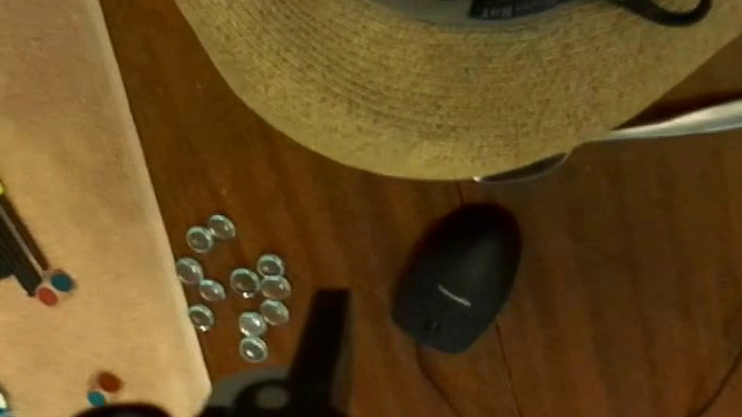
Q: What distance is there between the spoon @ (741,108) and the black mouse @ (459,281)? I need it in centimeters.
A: 18.2 cm
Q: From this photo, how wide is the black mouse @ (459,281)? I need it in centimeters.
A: 6.5 cm
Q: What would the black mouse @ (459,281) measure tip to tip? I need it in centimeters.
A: 10.5 cm
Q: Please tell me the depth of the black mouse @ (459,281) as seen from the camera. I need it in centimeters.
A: 48.5 cm
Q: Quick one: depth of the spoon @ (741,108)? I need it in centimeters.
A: 43.1 cm
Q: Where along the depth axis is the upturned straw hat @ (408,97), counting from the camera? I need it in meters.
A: 0.343 m
